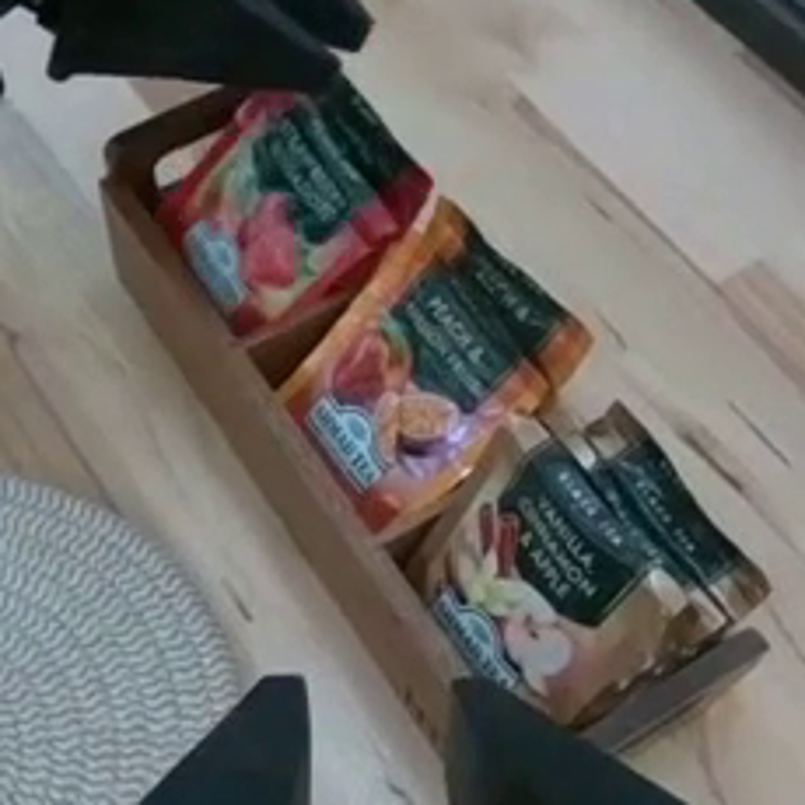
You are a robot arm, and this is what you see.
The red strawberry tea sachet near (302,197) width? 0.076 m
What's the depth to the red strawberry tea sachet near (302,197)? 0.354 m
